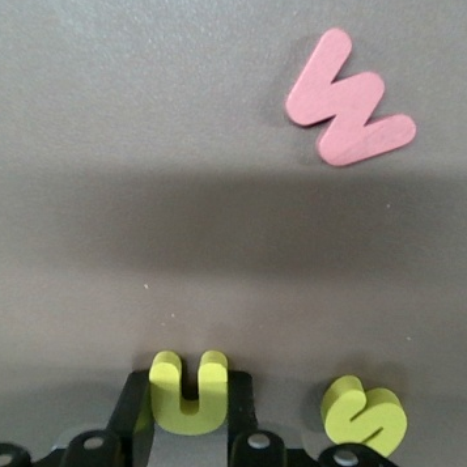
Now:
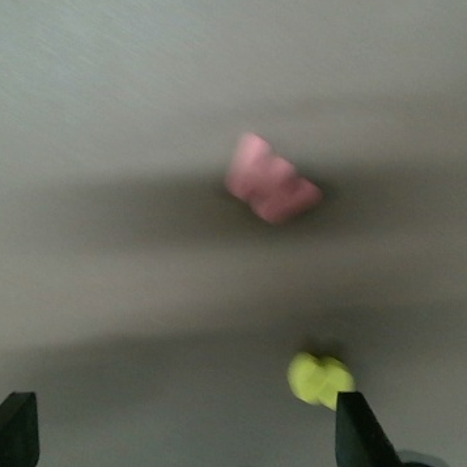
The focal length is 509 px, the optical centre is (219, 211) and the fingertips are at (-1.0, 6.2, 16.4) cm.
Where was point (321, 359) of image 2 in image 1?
[371, 392]
